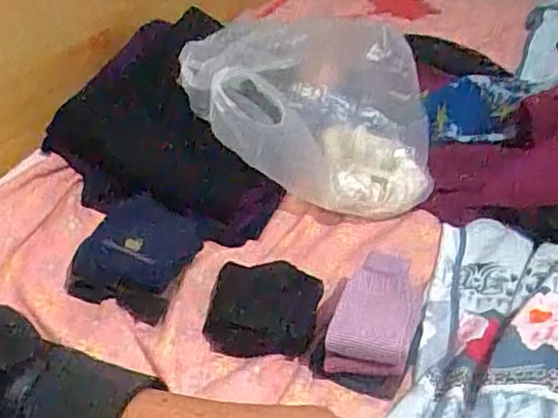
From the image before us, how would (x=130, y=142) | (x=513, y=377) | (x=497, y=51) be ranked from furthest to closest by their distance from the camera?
(x=497, y=51), (x=130, y=142), (x=513, y=377)

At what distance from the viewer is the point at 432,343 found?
0.69 m

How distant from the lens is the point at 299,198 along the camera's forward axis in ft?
2.76

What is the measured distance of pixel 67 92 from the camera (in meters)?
0.81

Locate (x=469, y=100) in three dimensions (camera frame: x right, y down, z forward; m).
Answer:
(0.277, -0.158, 0.952)

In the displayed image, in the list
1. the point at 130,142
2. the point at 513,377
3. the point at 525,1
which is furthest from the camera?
the point at 525,1

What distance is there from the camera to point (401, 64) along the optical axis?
854 mm

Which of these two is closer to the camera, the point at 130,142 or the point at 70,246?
the point at 70,246

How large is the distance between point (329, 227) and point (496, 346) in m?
0.27

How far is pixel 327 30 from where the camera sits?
84.8cm

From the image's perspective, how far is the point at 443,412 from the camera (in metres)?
0.62

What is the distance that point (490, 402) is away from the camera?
61.6 centimetres

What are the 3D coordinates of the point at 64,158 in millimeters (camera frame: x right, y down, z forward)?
(-273, -64, 835)

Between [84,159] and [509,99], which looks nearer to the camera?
[84,159]

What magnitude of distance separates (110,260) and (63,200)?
0.388 ft

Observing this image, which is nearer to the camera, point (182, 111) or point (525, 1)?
point (182, 111)

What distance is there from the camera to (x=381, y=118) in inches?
34.95

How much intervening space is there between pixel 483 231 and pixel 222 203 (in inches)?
13.62

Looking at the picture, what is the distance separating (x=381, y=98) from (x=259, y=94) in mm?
197

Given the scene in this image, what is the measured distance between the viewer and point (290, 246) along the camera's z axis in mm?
815

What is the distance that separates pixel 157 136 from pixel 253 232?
0.17 metres

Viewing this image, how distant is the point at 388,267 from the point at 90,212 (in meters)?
0.35

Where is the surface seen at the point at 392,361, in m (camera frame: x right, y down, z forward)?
(0.106, 0.143, 0.614)
